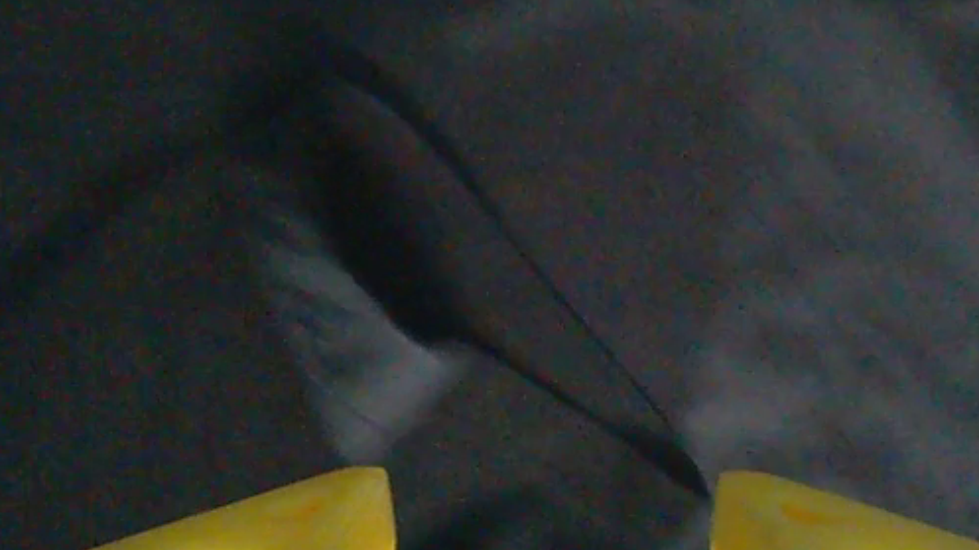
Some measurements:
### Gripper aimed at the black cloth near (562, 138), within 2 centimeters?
Yes.

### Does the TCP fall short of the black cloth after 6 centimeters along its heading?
Yes.

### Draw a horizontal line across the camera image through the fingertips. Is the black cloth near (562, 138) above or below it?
Above.

